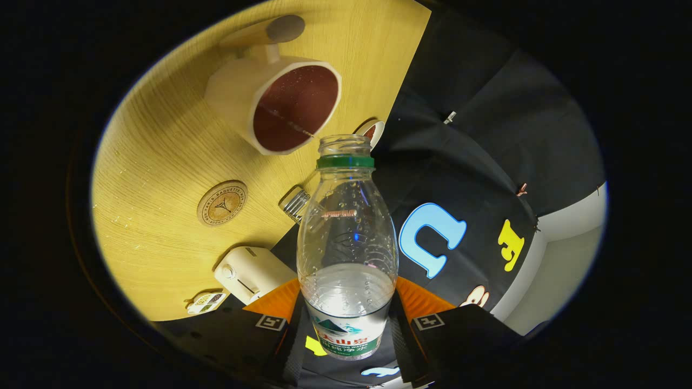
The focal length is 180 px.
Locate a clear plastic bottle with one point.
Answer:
(347, 237)

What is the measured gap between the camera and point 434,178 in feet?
2.587

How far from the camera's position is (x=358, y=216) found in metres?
0.089

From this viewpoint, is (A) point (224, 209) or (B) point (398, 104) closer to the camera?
(A) point (224, 209)

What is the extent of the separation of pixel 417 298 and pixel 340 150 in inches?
4.46

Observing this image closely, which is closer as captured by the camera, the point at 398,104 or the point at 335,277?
the point at 335,277

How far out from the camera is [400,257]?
2.137 feet

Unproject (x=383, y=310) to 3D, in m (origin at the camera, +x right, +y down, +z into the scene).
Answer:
(0.020, 0.079, 0.091)

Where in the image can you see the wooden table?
[162,146]

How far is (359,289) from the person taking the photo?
0.276 feet

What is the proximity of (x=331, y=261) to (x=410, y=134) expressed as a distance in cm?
94.5

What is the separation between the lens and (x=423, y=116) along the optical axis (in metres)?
0.844

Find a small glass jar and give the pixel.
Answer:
(294, 204)

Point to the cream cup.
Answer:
(273,102)

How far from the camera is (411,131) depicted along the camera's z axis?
2.803 ft

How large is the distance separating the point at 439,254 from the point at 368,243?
733 millimetres

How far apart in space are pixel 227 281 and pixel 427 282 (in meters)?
0.720

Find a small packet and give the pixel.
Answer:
(206, 302)

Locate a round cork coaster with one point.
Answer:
(222,203)

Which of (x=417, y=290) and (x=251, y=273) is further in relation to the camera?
(x=251, y=273)

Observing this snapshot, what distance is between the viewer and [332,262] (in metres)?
0.087

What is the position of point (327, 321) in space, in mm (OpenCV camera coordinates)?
(-15, 88, 87)

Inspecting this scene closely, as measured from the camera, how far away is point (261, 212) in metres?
0.360
